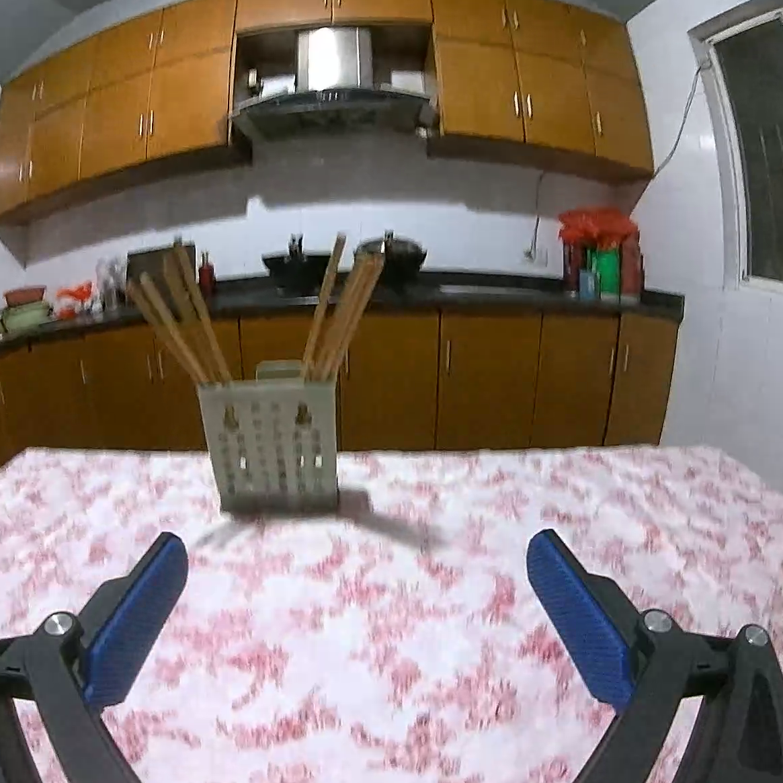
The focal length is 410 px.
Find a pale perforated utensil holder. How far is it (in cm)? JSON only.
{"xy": [273, 437], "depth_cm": 39.9}
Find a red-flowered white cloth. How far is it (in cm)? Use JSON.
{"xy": [366, 677], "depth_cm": 23.9}
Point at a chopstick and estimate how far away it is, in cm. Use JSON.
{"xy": [187, 267], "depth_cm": 32.0}
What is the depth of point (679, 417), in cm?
152.6
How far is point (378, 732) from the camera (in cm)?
19.8
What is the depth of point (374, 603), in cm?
30.7
